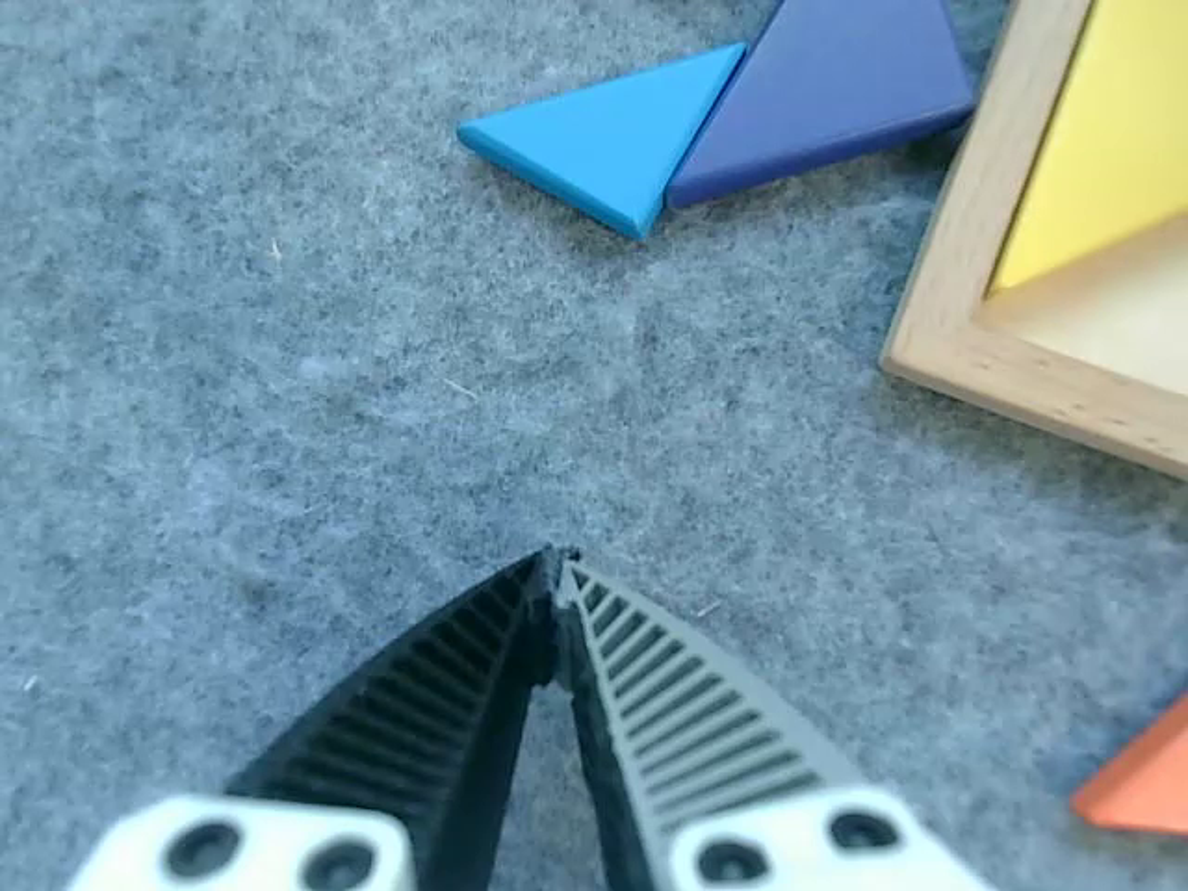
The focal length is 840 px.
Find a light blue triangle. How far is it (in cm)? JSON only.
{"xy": [604, 140], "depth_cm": 12.7}
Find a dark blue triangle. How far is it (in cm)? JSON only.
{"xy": [836, 84], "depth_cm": 12.5}
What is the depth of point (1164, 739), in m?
0.115
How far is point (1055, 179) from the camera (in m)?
0.116
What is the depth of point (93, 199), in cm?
14.6
